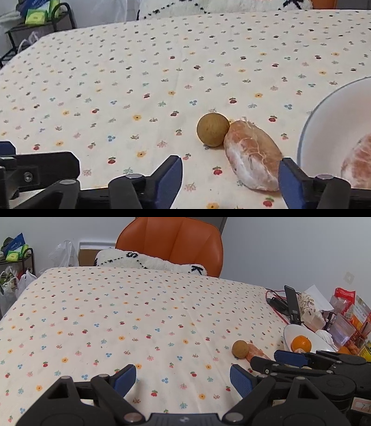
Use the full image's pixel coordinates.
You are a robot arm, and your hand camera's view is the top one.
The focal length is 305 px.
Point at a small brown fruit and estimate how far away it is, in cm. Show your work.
Position in the image: (213, 130)
Edges: (206, 145), (218, 113)
Size in the image = √((218 - 206)² + (145 - 113)²) = 34 px
True size ≈ 2.7 cm
Distance from the camera = focal length × true size / size in the image = 305 × 2.7 / 34 = 24.2 cm
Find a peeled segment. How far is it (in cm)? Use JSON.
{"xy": [252, 160], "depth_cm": 19.6}
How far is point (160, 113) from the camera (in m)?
0.281
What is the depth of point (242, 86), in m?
0.307
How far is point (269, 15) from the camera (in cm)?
47.5
